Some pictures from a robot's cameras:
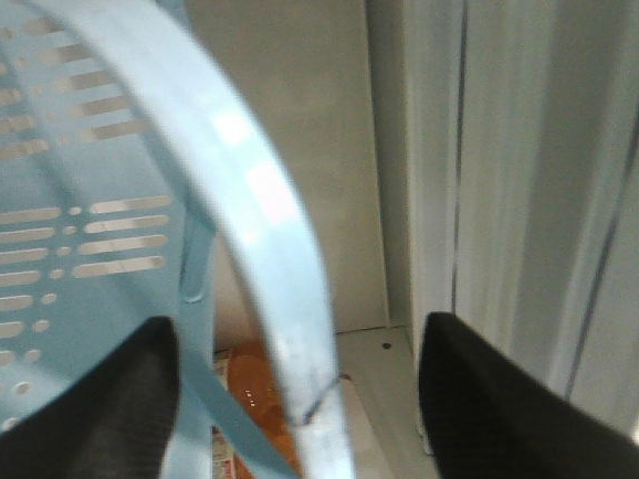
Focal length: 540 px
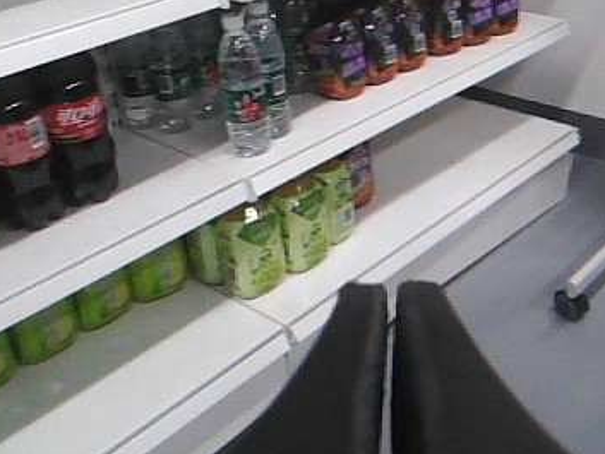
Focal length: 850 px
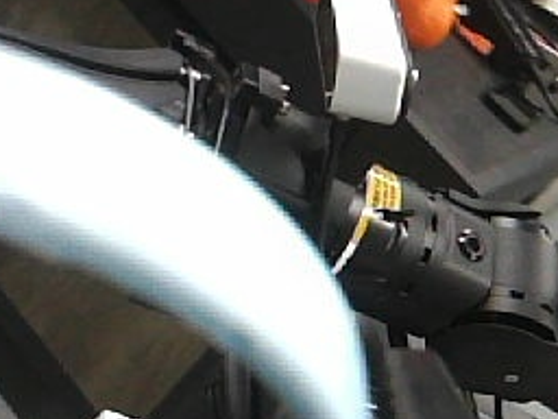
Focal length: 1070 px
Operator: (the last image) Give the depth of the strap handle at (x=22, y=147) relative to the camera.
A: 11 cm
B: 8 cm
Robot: B
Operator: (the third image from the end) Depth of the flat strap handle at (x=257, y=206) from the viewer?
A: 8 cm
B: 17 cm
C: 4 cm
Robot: A
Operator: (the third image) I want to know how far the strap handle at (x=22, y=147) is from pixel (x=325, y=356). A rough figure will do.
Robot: 3 cm
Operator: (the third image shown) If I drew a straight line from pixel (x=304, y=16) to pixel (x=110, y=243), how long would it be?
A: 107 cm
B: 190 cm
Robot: A
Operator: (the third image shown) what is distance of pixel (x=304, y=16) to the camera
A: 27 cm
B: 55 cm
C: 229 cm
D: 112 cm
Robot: D
